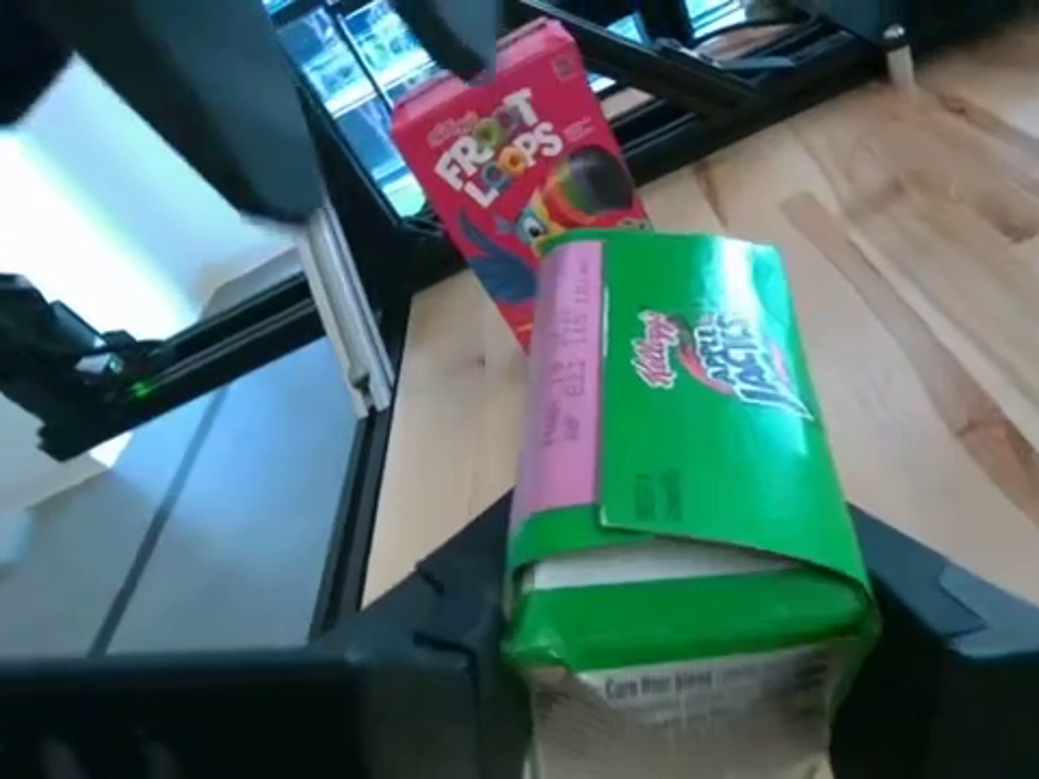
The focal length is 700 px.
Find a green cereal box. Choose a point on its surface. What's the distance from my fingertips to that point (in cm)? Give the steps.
Where the fingertips would meet: pixel (668, 508), depth ≈ 10.9 cm
Green cereal box: pixel (695, 624), depth ≈ 6.8 cm
Ahead = object depth - fingertip depth = 6.8 - 10.9 = -4.1 cm
Right of the fingertips ≈ -0.1 cm
Down from the fingertips ≈ 0.4 cm
Total distance = √(ahead² + right² + down²) = √((-4.1)² + (-0.1)² + 0.4²) = 4.1 cm
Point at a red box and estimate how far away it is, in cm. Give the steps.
Pixel: (507, 143)
Edges: (449, 231), (612, 136)
Size in the image = √((612 - 449)² + (231 - 136)²) = 189 px
True size ≈ 7.1 cm
Depth = focal length · true size / size in the image = 700 · 7.1 / 189 = 26.3 cm
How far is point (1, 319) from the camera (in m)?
0.433
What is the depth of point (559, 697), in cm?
7.2
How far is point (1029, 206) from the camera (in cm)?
26.5
